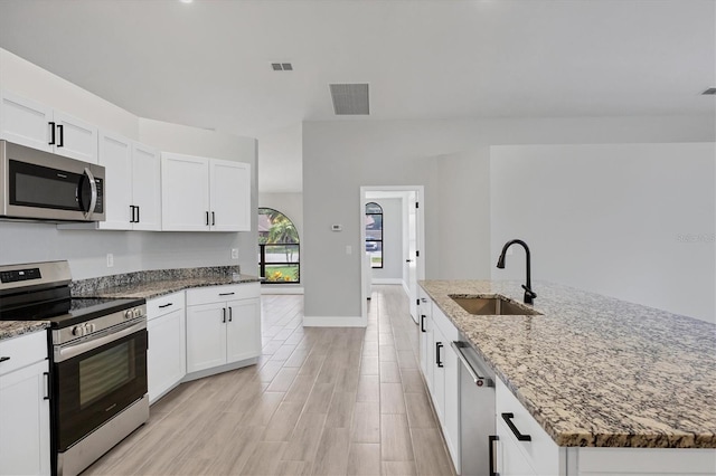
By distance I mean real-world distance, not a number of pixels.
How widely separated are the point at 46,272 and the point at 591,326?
126 inches

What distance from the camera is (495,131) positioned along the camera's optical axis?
5281 millimetres

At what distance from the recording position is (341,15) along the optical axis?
2.84 meters

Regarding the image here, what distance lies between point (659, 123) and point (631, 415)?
6.04m

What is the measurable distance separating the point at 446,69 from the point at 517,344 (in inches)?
128

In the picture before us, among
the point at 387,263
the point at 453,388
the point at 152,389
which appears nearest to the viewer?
the point at 453,388

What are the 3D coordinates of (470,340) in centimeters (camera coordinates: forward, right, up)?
(142, 43, -39)

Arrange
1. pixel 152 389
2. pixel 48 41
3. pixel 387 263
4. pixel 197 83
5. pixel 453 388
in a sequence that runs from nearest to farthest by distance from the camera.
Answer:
pixel 453 388
pixel 152 389
pixel 48 41
pixel 197 83
pixel 387 263

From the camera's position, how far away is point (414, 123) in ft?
17.5

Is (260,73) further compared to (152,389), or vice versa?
(260,73)

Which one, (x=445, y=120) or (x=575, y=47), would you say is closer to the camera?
(x=575, y=47)

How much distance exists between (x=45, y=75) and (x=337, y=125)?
11.1 feet

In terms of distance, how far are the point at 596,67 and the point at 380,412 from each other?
394 centimetres

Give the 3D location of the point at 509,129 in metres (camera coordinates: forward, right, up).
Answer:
(5.26, 2.16, 1.56)

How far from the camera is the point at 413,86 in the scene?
4180 millimetres

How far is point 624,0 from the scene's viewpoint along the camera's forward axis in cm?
271

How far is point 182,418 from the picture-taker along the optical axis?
8.51 feet

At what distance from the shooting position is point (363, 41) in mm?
3213

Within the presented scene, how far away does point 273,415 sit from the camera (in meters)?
2.63

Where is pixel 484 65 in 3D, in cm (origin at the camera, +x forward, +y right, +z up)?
(370, 127, 173)

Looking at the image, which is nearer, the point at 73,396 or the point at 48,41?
the point at 73,396

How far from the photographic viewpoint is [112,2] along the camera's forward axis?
2686 mm

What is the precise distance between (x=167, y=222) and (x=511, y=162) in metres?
3.96
